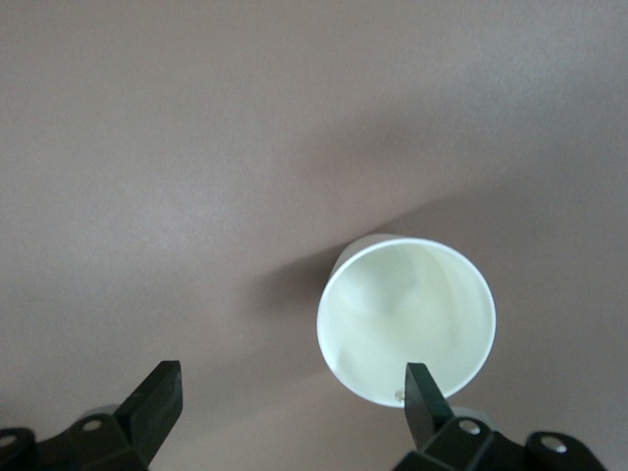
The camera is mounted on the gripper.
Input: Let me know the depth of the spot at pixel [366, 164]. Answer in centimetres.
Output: 23.5 cm
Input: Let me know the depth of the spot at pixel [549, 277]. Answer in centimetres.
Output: 24.5 cm
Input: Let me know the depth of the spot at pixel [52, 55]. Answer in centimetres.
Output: 22.6 cm
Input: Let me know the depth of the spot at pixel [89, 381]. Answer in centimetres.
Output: 25.9 cm
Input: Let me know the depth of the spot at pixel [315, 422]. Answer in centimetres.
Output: 26.3 cm
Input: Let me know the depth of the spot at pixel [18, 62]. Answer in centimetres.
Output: 22.6 cm
